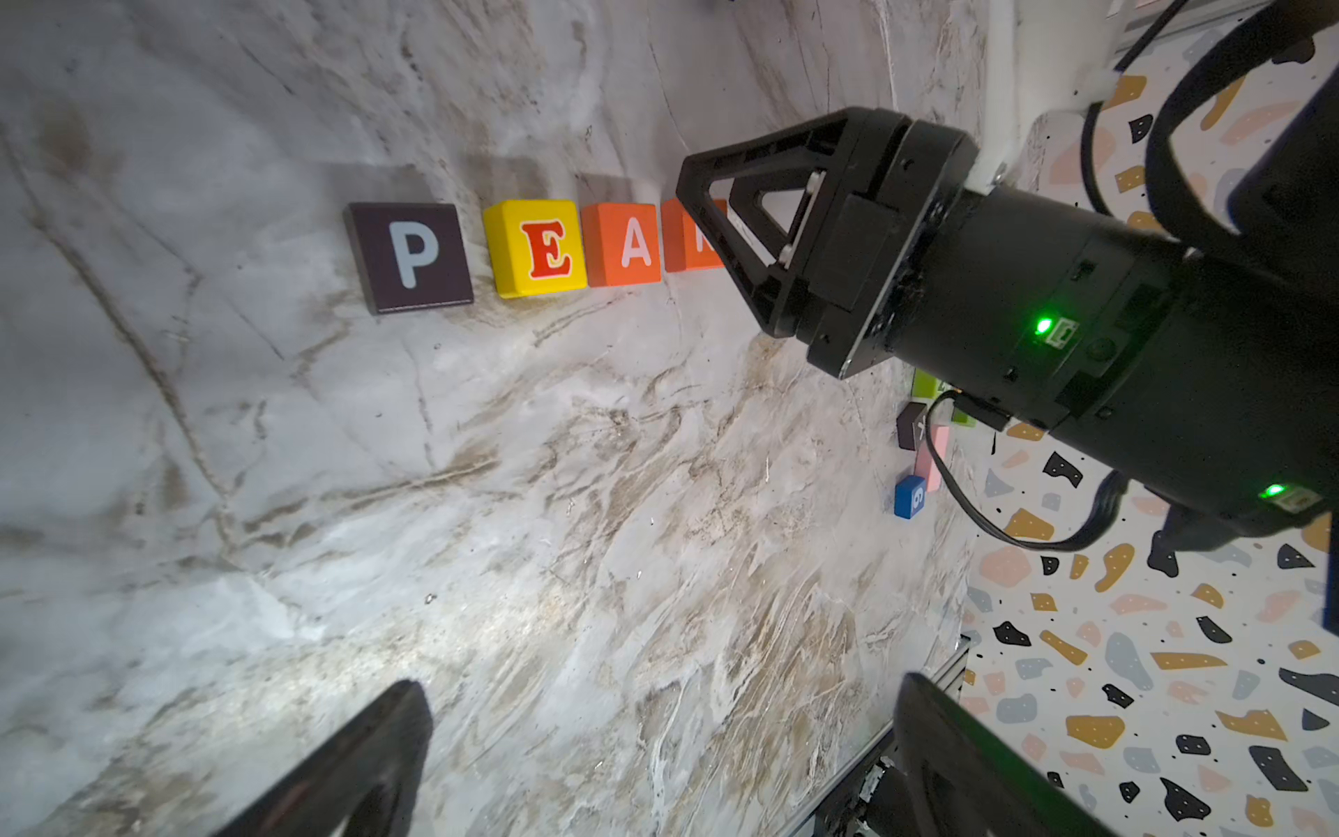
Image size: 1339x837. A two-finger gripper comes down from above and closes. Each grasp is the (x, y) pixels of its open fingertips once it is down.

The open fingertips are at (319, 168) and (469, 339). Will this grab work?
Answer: Yes

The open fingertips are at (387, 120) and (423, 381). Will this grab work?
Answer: Yes

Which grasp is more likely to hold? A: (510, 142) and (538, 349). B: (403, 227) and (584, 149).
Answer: A

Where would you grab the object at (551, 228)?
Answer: [[510, 135], [549, 352]]

